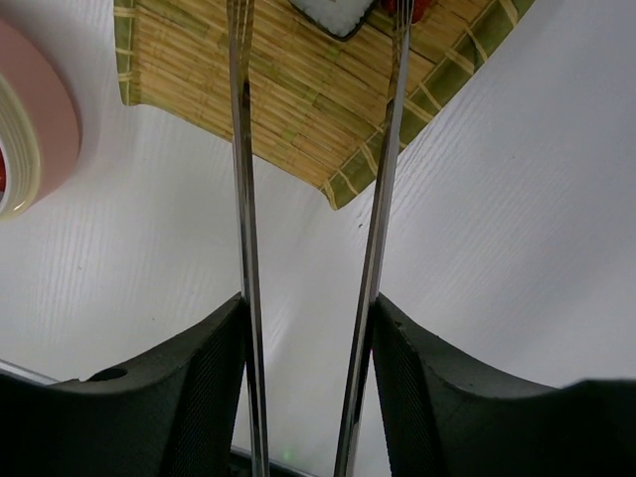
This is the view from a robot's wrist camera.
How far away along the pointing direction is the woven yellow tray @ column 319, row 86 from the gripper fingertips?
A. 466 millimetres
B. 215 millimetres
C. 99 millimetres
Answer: C
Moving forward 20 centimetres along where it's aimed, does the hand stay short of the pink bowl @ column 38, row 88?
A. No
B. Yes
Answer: A
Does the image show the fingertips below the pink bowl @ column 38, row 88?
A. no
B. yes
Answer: B
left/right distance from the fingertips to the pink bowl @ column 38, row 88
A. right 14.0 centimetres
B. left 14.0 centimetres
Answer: B
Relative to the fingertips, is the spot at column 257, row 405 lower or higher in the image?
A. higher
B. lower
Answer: B
